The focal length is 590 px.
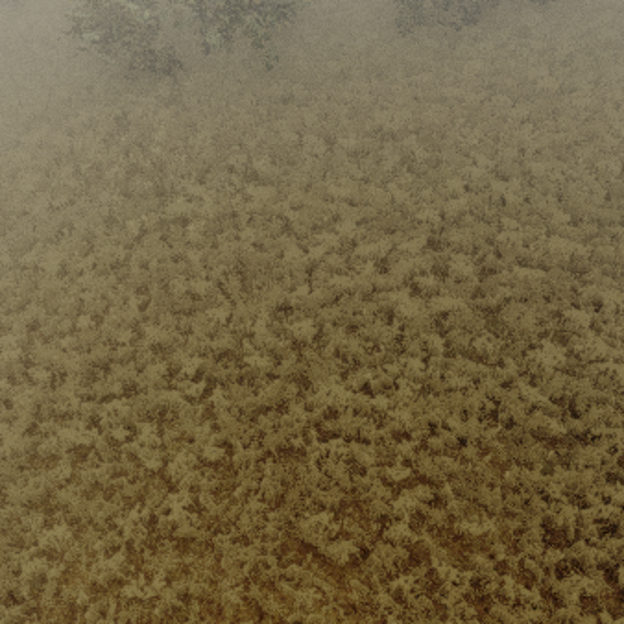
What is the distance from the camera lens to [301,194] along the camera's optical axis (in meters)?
17.2

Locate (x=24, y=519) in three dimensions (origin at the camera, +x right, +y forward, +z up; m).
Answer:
(-5.49, 10.69, -3.97)

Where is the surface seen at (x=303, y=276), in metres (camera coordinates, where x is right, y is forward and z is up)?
(-0.30, 15.16, 0.94)

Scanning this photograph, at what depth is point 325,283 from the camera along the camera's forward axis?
1493 cm

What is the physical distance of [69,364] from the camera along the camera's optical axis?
12703 millimetres

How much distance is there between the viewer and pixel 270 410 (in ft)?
41.9

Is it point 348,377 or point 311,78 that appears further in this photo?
point 311,78

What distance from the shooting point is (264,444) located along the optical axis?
1205cm

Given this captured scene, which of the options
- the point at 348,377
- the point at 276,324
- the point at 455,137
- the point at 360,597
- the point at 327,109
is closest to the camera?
the point at 360,597

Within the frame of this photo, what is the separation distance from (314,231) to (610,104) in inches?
437

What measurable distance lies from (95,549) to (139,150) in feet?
43.1

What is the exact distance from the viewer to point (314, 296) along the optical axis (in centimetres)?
1474

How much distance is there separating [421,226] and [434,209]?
45.5 inches

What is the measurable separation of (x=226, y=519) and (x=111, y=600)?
241 cm

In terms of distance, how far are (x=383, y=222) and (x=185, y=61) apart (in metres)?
12.7

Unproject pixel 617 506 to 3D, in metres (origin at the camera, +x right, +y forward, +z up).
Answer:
(5.20, 11.83, -3.38)

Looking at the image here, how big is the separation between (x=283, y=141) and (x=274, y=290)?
711 centimetres

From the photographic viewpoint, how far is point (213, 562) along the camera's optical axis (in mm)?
10580

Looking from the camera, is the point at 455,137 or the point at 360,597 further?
the point at 455,137

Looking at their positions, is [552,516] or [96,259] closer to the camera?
[552,516]

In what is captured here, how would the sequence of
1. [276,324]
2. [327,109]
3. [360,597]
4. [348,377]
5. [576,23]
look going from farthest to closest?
[576,23]
[327,109]
[276,324]
[348,377]
[360,597]

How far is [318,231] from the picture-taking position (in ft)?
54.5

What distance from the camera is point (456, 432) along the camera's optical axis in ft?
40.5
